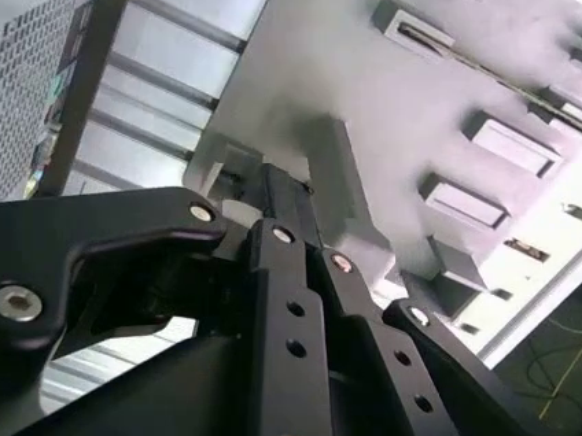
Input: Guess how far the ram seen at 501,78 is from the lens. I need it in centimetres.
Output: 32.9 cm
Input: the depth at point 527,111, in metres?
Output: 0.341 m
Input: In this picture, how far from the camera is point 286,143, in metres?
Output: 0.346 m
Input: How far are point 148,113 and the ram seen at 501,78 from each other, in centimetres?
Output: 21.2 cm
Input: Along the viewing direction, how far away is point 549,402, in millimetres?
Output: 1739 mm
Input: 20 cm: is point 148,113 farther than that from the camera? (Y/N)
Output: Y
